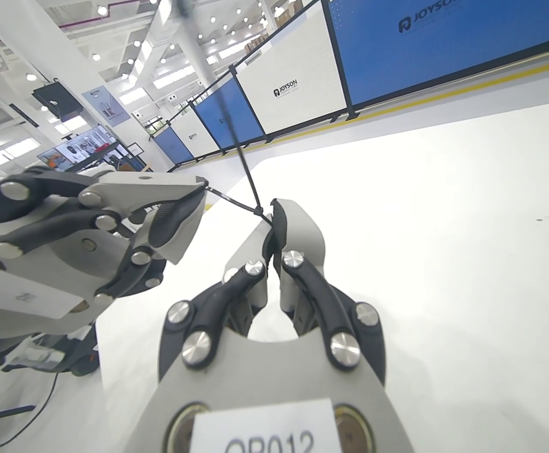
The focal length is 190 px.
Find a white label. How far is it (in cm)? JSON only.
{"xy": [303, 427], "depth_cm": 4.3}
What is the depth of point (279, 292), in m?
0.238
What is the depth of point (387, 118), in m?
1.688
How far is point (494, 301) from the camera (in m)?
0.147
